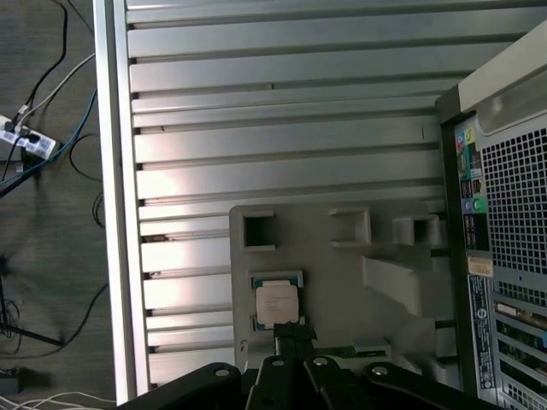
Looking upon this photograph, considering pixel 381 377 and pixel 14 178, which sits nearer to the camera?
pixel 381 377

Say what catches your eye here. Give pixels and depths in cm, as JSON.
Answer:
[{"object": "chip", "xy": [279, 303], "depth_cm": 34.4}, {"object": "grey tray", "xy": [325, 281], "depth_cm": 36.1}]

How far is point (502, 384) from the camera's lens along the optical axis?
0.34 meters

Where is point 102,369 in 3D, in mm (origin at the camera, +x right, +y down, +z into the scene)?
(-588, 550, 1148)

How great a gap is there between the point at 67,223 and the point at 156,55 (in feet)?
3.28

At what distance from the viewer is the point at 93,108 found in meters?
1.18

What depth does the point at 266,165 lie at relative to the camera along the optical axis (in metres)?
0.37

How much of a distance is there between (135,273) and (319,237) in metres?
0.20

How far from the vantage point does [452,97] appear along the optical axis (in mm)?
332

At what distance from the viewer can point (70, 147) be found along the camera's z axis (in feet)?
3.83

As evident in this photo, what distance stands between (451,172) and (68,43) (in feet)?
4.43

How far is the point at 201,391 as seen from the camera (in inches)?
3.84

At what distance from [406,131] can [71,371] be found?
4.298 ft

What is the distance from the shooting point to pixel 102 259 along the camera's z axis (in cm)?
115.7

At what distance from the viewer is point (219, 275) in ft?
1.19

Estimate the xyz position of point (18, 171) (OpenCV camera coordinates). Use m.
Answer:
(-0.850, -0.127, 1.114)

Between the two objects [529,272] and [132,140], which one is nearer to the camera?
[529,272]

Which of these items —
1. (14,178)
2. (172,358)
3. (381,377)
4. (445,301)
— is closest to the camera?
(381,377)
